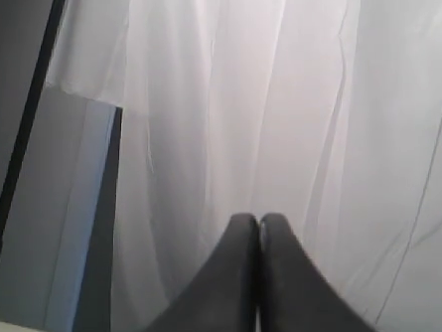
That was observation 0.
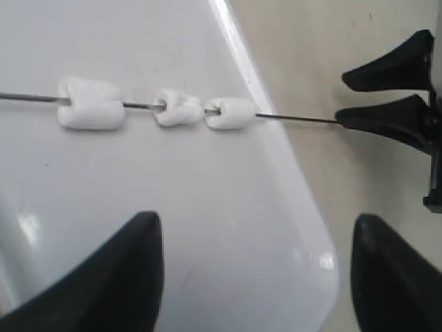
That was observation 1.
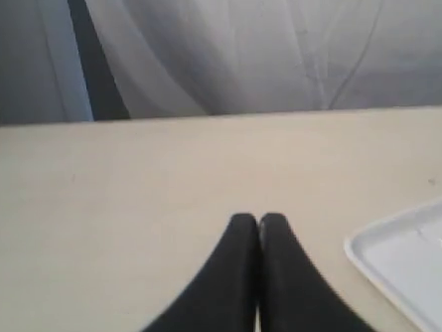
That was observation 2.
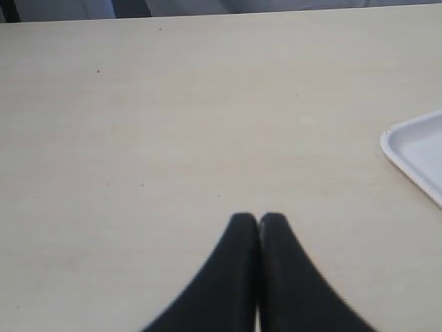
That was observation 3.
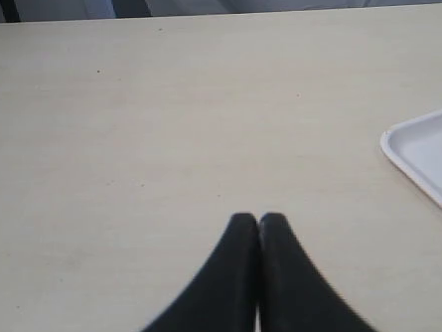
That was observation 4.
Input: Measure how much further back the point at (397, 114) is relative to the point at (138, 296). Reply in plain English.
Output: Compared with the point at (138, 296), the point at (397, 114) is farther from the lens by 11.6 cm.
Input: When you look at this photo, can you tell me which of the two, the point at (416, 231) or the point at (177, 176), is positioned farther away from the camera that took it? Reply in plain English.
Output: Of the two, the point at (416, 231) and the point at (177, 176), the farther is the point at (177, 176).
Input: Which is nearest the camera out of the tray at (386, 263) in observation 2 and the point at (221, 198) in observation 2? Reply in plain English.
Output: Checking the tray at (386, 263) in observation 2 against the point at (221, 198) in observation 2, the one with less depth is the tray at (386, 263) in observation 2.
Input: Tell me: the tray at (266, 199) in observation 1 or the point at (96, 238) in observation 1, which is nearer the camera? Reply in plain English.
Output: Of the tray at (266, 199) in observation 1 and the point at (96, 238) in observation 1, the camera is closer to the point at (96, 238) in observation 1.
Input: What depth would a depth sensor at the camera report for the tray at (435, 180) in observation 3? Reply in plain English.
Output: Along the camera's viewing axis, the tray at (435, 180) in observation 3 is 36.3 cm out.
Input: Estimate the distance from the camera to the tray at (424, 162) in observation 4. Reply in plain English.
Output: In camera coordinates, the tray at (424, 162) in observation 4 has a depth of 38.0 cm.
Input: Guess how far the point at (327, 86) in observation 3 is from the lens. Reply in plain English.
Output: In camera coordinates, the point at (327, 86) in observation 3 has a depth of 48.7 cm.
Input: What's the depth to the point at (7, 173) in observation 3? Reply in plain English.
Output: In camera coordinates, the point at (7, 173) in observation 3 has a depth of 43.2 cm.
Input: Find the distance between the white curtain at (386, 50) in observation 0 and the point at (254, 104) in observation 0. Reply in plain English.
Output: The real-world distance between the white curtain at (386, 50) in observation 0 and the point at (254, 104) in observation 0 is approximately 22.7 cm.
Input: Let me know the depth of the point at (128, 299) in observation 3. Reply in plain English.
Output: From the lens, the point at (128, 299) in observation 3 is about 31.8 cm away.
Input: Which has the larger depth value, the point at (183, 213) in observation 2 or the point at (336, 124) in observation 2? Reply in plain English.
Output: Out of the point at (183, 213) in observation 2 and the point at (336, 124) in observation 2, the one further from the camera is the point at (336, 124) in observation 2.
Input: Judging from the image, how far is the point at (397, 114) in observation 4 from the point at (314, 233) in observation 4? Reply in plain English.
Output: A straight line from the point at (397, 114) in observation 4 to the point at (314, 233) in observation 4 would be 16.3 cm long.
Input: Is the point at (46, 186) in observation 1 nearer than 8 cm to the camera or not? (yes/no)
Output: no
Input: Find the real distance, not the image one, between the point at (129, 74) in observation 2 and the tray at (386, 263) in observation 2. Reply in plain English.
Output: From the point at (129, 74) in observation 2 to the tray at (386, 263) in observation 2 it is 63.2 cm.
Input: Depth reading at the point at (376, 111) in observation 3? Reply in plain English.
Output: The distance from the camera to the point at (376, 111) in observation 3 comes out to 44.2 cm.
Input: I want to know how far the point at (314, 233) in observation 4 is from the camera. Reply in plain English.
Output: The point at (314, 233) in observation 4 sits 33.9 cm from the camera.
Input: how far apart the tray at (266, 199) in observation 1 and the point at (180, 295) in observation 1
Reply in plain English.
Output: Between the tray at (266, 199) in observation 1 and the point at (180, 295) in observation 1, the distance is 8.6 cm.
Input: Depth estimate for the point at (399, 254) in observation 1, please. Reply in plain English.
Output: The z-distance from the camera to the point at (399, 254) in observation 1 is 9.5 cm.
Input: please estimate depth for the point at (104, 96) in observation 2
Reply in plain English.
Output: In camera coordinates, the point at (104, 96) in observation 2 has a depth of 101.1 cm.
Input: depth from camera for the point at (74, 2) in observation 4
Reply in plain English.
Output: The image puts the point at (74, 2) in observation 4 at a depth of 105.1 cm.
